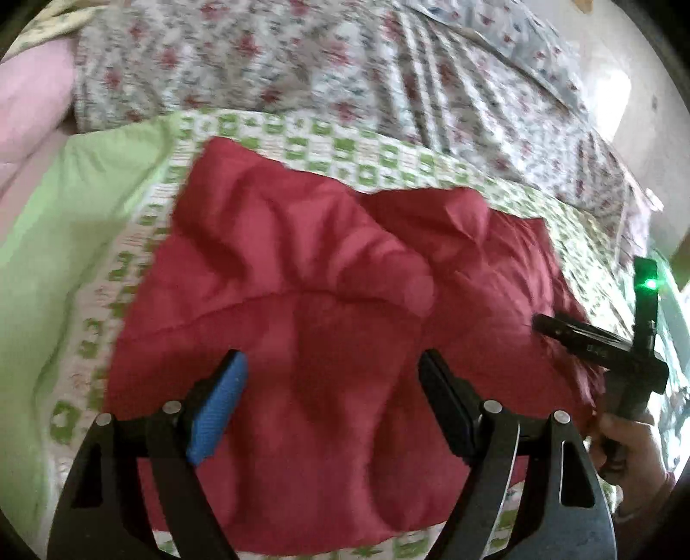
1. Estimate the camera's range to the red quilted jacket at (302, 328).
Approx. 6 inches.
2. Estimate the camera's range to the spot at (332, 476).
Approx. 4 inches.
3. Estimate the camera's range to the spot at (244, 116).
Approx. 14 inches.
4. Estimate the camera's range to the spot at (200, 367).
Approx. 5 inches.
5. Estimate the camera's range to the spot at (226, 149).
Approx. 8 inches.
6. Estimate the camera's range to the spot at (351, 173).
Approx. 16 inches.
